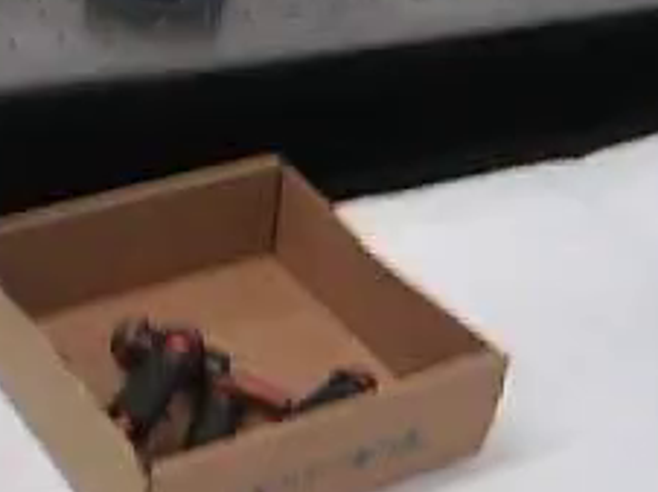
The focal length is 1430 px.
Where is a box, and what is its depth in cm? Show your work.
Pixel: (237, 254)
Edges: (23, 413), (405, 282)
Size in pixels = √((405 - 23)² + (413 - 282)²) = 404 px
Real size ≈ 15.9 cm
Distance from the camera = focal length × real size / size in pixels = 1430 × 15.9 / 404 = 56.3 cm
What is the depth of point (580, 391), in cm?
57.3
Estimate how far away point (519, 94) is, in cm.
75.9
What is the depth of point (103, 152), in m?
0.668
